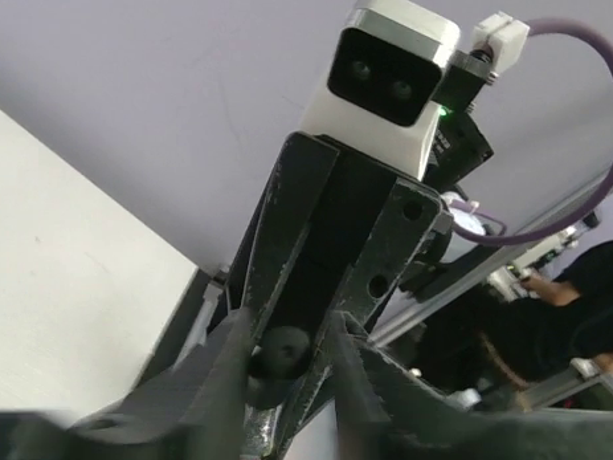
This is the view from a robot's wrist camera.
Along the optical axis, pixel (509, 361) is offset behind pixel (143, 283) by 122.8 cm.
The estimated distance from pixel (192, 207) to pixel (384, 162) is 69.5 cm.
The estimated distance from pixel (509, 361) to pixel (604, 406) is 124.7 cm.
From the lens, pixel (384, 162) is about 22.7 cm away.
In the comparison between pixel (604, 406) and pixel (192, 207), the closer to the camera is pixel (192, 207).
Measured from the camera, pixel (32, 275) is 63.8 cm away.
